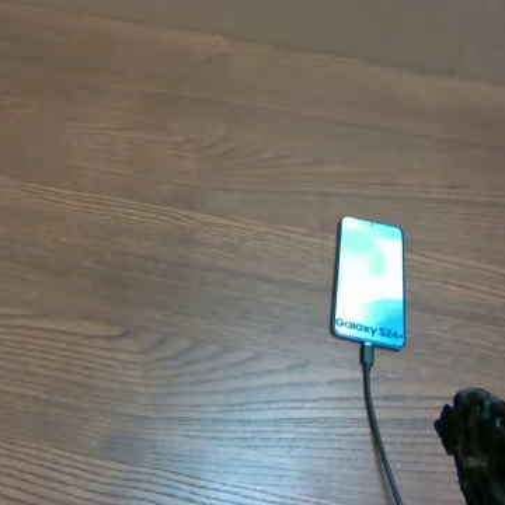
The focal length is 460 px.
sensor-to-phone located at x=371, y=300 distance (mm) ... 485
the phone located at x=371, y=300 lateral offset from the gripper axis (mm; use signs: + is right) ... 180
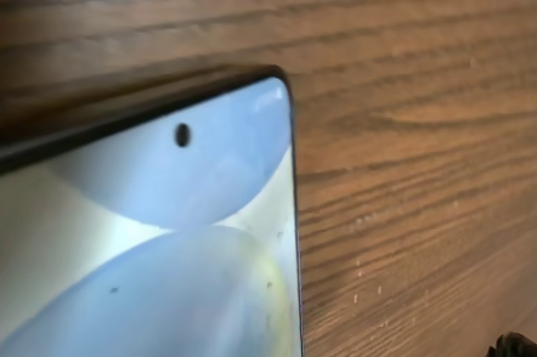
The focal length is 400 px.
sensor-to-phone located at x=113, y=289 distance (mm) ... 71
the phone located at x=113, y=289 lateral offset from the gripper axis (mm; use signs: + is right) ... -36
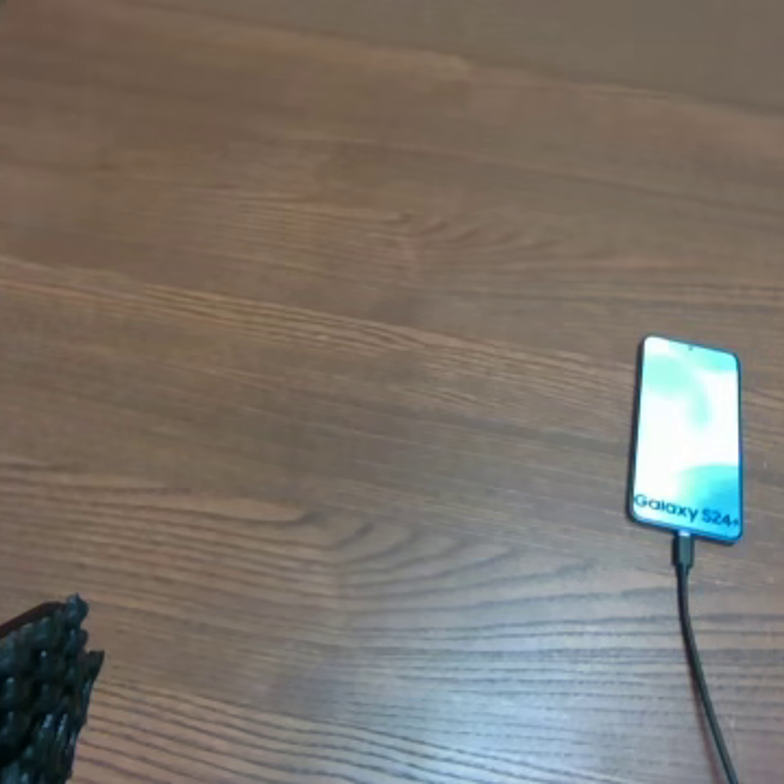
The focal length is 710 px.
sensor-to-phone located at x=689, y=467 distance (mm) ... 485
the phone located at x=689, y=467 lateral offset from the gripper axis (mm; use signs: + is right) ... 180
